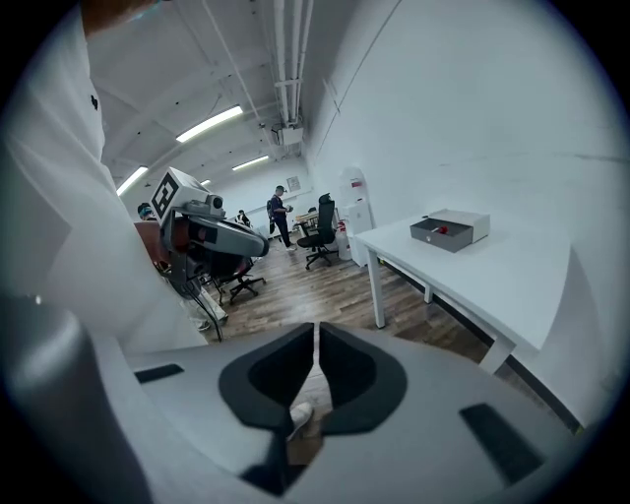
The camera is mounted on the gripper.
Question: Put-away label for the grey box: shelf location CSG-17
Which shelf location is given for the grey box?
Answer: CSG-17

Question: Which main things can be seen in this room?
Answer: Table, box, office chairs, people, gripper, ceiling lights

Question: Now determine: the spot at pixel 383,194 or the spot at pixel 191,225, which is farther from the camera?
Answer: The spot at pixel 383,194

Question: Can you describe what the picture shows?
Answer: A fisheye view from a gripper shows a white-walled room with a wooden-look floor, a white table holding an open grey box, black office chairs and people in the background.

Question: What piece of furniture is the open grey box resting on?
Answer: Table

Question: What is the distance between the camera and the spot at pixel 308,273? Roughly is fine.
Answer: 79 inches

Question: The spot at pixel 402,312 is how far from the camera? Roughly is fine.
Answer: 38 inches

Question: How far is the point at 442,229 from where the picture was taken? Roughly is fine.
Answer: 17 inches

